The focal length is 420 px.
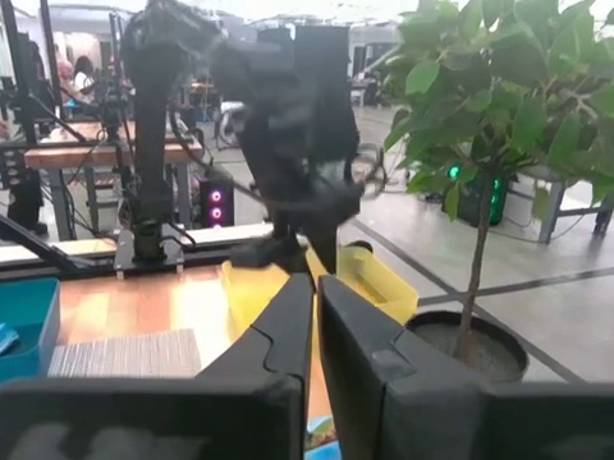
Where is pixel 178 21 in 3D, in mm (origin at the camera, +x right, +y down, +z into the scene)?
(-163, -265, 503)

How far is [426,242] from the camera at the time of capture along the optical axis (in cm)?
322.7

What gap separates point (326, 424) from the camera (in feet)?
1.34

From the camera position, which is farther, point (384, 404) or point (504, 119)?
point (504, 119)

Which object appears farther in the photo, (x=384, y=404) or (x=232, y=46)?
(x=232, y=46)

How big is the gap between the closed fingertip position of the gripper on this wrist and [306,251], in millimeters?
362

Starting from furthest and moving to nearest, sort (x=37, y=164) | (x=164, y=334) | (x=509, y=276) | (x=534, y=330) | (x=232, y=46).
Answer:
1. (x=509, y=276)
2. (x=534, y=330)
3. (x=37, y=164)
4. (x=164, y=334)
5. (x=232, y=46)

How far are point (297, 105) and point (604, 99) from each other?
229mm

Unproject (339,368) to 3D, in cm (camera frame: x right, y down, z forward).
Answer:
(0.6, 2.6, 7.7)

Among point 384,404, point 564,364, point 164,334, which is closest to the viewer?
point 384,404

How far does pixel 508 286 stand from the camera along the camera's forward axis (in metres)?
2.62

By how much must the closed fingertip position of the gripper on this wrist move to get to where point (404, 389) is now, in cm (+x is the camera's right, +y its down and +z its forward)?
(1.2, 0.3, -5.5)

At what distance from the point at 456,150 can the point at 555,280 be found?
279.1cm

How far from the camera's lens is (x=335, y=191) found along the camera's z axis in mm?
421

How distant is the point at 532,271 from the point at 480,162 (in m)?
2.84

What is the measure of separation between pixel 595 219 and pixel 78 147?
4.15 m

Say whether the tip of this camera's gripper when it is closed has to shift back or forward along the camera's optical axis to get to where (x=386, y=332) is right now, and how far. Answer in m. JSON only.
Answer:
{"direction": "back", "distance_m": 0.037}

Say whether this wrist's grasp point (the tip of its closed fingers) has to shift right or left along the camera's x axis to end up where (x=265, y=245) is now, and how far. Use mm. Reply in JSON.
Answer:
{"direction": "left", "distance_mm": 44}

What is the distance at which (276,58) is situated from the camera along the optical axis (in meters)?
0.41

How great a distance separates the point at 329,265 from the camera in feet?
1.67

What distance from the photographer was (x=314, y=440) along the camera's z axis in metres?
0.39

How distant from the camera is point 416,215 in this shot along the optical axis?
3791 mm

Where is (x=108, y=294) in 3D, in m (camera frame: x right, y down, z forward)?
(-0.339, 0.110, 0.671)

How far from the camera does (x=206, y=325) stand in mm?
605

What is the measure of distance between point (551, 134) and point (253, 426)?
1.115 ft

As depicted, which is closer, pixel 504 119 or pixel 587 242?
pixel 504 119

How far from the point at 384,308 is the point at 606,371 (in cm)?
186.5
